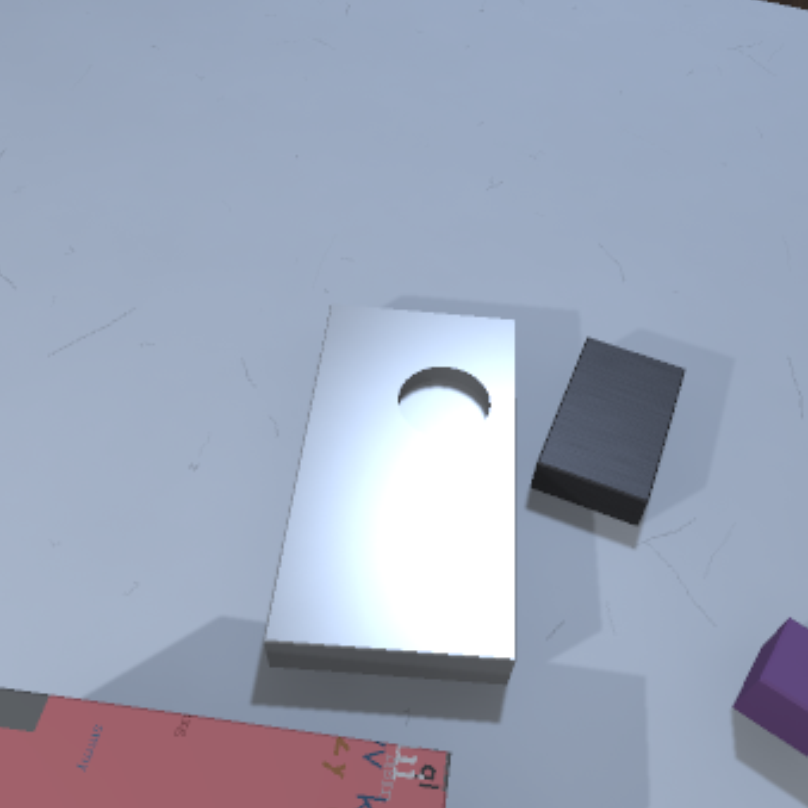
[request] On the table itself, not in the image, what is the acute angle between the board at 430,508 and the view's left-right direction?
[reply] approximately 85°
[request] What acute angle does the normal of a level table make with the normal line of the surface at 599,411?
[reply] approximately 0°
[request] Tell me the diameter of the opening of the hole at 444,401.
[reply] approximately 3.5cm
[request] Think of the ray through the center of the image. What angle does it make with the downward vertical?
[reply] approximately 39°
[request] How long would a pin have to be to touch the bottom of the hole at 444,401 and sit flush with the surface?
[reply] approximately 0.8cm
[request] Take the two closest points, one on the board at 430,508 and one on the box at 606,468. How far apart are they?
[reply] approximately 0.8cm
